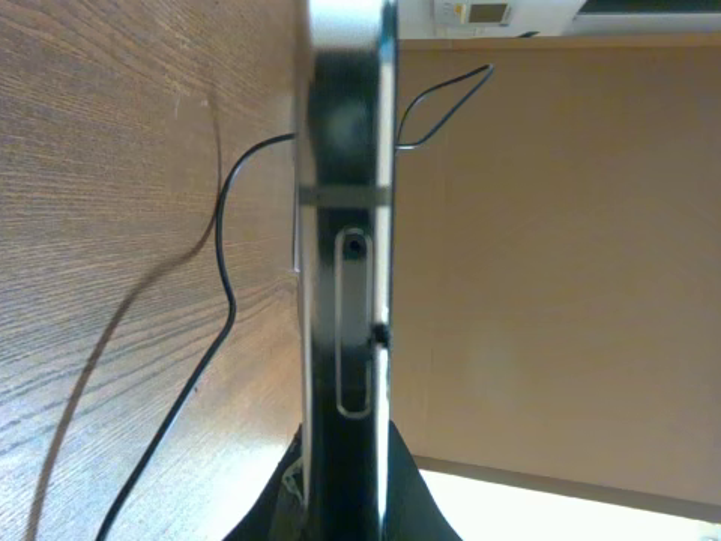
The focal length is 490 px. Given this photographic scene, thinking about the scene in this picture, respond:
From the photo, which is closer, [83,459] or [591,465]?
[83,459]

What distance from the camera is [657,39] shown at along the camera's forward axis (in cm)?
78.6

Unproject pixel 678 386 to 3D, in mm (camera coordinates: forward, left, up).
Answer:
(855, -561, -206)

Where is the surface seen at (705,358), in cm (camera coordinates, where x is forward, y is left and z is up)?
(84.1, -59.9, -15.3)

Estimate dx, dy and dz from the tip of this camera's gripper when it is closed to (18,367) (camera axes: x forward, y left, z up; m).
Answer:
(0.094, 0.133, -0.004)

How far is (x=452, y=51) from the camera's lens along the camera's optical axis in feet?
2.746

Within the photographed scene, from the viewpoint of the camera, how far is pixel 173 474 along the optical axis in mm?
318

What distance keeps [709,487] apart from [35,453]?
3.498 ft

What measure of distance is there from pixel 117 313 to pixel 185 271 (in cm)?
7.1

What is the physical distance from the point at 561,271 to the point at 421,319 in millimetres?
261

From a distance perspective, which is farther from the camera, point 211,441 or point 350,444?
point 211,441

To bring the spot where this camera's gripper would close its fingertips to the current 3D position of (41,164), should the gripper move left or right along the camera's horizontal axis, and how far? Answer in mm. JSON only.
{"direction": "left", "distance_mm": 127}

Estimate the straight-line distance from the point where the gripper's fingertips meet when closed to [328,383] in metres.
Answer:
0.041

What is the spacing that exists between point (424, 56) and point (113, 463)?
795 millimetres

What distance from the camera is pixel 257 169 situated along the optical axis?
43.3 cm

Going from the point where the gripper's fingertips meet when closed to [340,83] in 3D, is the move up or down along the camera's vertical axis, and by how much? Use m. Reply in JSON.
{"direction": "up", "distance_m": 0.055}

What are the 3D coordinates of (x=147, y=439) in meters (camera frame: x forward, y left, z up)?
(0.286, 0.126, -0.100)

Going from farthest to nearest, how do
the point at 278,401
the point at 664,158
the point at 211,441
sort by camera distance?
the point at 664,158 → the point at 278,401 → the point at 211,441

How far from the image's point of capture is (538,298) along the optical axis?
2.851 ft

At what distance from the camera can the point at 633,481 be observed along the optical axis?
89.1 cm

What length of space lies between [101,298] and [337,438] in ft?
0.703

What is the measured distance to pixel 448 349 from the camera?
909 millimetres

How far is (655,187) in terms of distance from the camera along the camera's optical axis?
2.667ft

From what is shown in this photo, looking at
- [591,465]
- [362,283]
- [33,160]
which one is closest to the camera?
[362,283]

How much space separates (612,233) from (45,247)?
2.784 ft

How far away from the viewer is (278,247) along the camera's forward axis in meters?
0.506

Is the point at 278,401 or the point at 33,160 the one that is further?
the point at 278,401
